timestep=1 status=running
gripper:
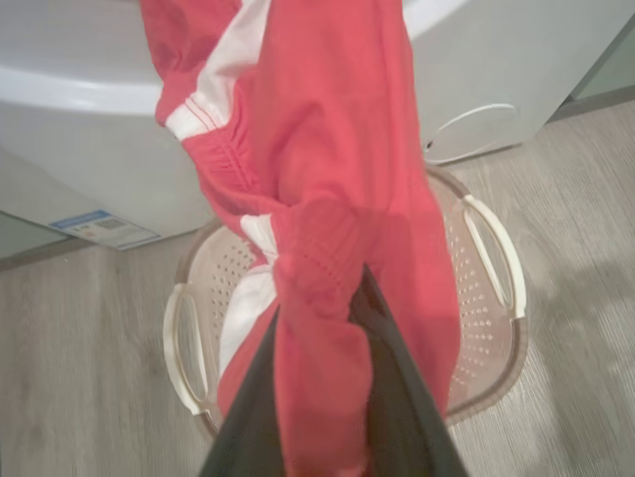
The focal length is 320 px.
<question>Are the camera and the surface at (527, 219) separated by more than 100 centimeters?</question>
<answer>no</answer>
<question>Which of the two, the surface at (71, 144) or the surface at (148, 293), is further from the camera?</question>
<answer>the surface at (148, 293)</answer>
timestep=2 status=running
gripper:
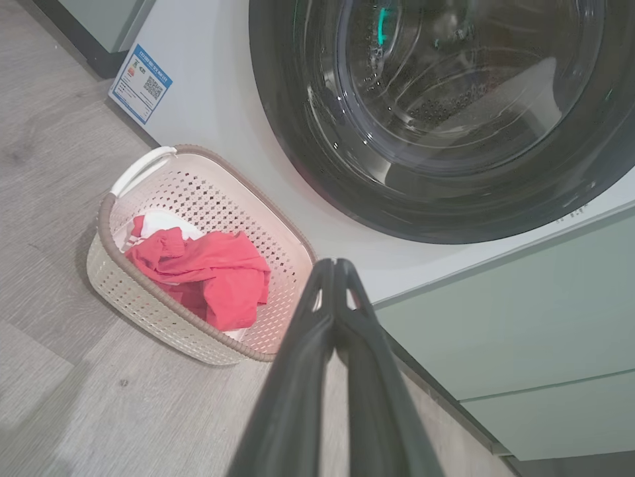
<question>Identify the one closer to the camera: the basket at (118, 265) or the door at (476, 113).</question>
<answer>the basket</answer>
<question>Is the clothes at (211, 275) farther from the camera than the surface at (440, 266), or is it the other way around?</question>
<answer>the surface at (440, 266)</answer>
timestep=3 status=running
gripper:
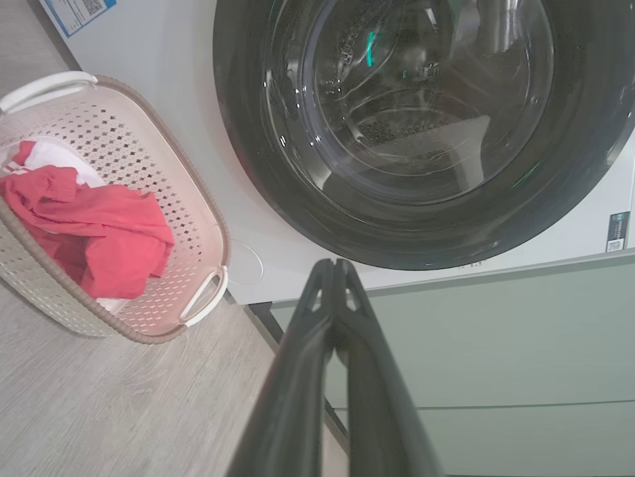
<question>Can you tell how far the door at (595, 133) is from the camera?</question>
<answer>34 centimeters</answer>
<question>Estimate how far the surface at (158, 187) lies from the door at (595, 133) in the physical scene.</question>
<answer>59 centimeters</answer>
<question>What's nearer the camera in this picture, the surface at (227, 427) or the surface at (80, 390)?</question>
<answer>the surface at (80, 390)</answer>
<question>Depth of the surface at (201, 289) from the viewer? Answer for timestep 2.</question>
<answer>46 centimeters</answer>
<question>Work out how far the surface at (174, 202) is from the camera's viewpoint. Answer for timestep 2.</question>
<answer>55 centimeters</answer>
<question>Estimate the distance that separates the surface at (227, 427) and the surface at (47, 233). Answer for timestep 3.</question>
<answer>51 centimeters</answer>
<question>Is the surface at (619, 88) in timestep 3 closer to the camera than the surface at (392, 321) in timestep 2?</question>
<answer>yes</answer>
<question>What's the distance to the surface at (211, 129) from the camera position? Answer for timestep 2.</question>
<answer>55 centimeters</answer>
